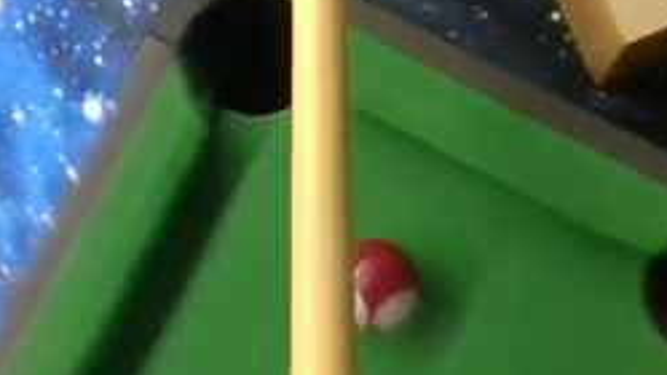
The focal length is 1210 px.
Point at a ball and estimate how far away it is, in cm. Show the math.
Pixel: (387, 293)
Opposite edges: (385, 242), (385, 330)
Apparent size = 330 - 242 = 88 px
True size: about 2.4 cm
Depth = focal length * true size / apparent size = 1210 * 2.4 / 88 = 33.0 cm
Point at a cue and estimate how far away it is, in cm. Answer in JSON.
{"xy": [322, 285], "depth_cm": 18.1}
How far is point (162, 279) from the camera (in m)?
0.35
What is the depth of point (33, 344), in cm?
33.0
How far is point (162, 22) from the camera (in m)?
0.33
